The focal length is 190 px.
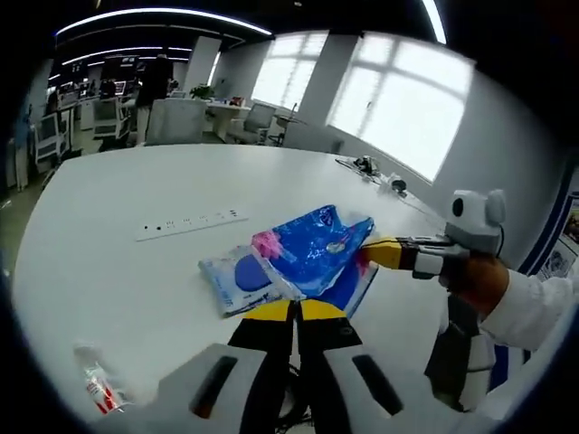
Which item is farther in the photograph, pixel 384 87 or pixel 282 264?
pixel 384 87

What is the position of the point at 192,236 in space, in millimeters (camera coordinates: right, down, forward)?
(-220, 45, 365)

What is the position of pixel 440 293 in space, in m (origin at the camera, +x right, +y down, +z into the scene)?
(0.487, 0.262, 0.462)

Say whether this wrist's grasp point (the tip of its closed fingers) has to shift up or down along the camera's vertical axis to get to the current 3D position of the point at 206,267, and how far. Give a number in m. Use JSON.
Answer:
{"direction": "down", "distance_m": 0.037}

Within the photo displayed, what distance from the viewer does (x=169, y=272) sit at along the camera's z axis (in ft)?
0.90

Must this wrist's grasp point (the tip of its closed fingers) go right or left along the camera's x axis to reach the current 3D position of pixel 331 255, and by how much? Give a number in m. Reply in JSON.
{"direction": "right", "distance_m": 0.033}

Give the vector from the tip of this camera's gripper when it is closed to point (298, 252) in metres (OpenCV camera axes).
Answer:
(0.006, -0.021, 0.026)

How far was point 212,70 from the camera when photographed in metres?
3.90

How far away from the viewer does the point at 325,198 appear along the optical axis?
0.74m

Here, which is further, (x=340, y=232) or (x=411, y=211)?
(x=411, y=211)

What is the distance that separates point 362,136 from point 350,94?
670 millimetres

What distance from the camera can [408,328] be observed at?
32.6 cm

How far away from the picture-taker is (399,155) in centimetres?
197.3

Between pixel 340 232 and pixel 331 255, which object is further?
pixel 340 232

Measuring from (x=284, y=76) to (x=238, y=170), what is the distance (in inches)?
135.45

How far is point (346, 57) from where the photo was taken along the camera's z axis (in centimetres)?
204.1

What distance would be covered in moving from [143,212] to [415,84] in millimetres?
2704

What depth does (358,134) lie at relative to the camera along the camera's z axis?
2.29m

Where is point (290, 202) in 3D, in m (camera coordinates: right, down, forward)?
(-0.014, -0.043, 0.627)

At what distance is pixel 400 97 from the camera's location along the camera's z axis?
5.770 ft

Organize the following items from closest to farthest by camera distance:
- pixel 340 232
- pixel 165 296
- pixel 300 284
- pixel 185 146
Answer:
pixel 300 284
pixel 340 232
pixel 165 296
pixel 185 146

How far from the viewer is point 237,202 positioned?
0.52 metres

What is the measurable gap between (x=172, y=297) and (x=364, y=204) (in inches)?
31.81

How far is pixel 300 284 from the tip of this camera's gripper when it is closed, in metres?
0.009

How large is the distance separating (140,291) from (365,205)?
864 mm

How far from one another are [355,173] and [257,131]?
1.83 meters

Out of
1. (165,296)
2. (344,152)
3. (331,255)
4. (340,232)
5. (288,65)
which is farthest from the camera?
(288,65)
